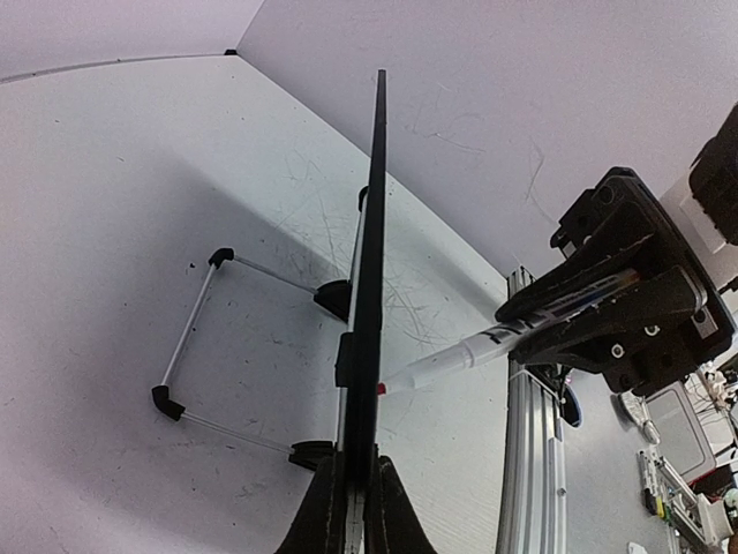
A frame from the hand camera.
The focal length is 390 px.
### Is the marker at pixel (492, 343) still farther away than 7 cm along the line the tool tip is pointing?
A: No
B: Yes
A: No

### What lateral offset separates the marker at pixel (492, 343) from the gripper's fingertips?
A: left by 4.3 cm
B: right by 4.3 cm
B: right by 4.3 cm

